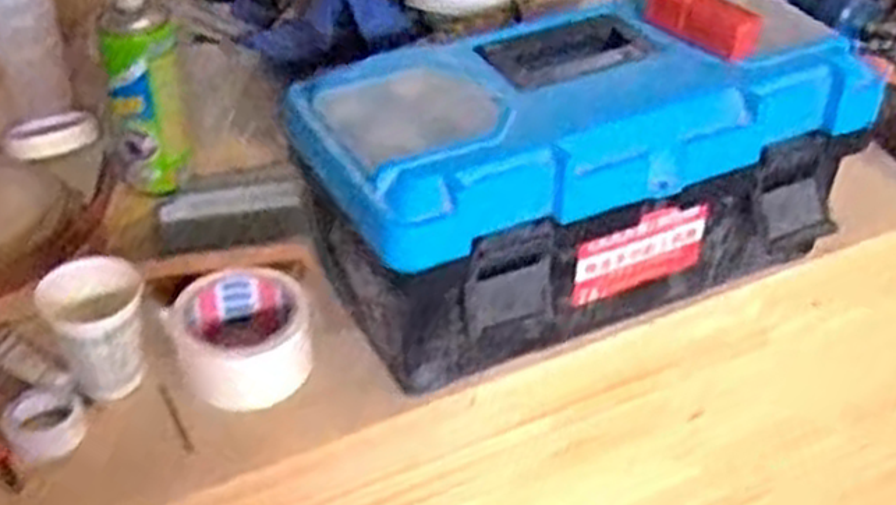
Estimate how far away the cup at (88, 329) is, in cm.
76.5
